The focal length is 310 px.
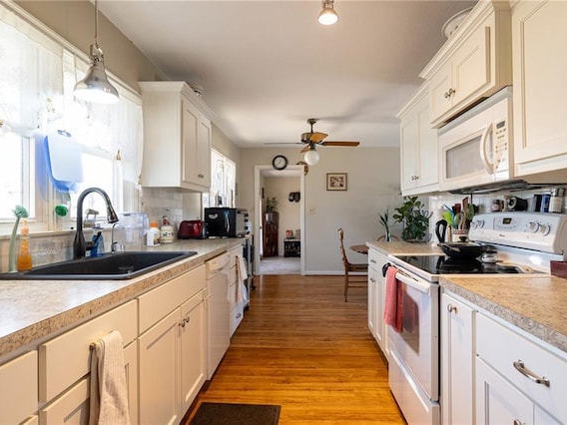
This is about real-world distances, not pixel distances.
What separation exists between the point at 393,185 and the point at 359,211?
0.80 meters

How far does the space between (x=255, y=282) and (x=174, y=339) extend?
3.78 meters

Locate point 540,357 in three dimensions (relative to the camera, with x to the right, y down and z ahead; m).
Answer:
(0.65, 0.37, 0.76)

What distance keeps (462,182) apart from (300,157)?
419 cm

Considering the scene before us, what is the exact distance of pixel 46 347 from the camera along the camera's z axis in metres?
0.75

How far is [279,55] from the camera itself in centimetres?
247

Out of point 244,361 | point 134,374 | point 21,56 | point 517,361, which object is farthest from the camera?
point 244,361

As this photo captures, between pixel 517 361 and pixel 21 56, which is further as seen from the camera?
pixel 21 56

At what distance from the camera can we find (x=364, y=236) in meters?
5.79

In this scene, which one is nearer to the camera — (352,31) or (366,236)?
(352,31)

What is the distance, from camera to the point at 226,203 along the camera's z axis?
5.07 metres

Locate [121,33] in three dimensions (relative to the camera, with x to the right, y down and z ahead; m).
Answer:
(-1.11, -1.23, 2.16)

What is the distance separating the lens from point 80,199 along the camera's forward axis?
1598 mm

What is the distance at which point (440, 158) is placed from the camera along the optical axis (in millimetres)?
2023

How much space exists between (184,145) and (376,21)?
167 cm

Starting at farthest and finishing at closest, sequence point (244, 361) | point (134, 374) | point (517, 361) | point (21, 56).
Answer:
1. point (244, 361)
2. point (21, 56)
3. point (134, 374)
4. point (517, 361)

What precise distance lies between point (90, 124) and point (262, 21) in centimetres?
124

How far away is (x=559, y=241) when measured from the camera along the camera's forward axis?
49.9 inches

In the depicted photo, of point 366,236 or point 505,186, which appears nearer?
point 505,186

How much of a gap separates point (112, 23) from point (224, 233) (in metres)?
2.05

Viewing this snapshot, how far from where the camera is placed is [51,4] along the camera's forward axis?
1583 mm

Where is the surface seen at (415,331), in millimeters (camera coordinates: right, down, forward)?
(674, 607, 1551)

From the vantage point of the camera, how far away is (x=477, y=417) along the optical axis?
3.50 feet
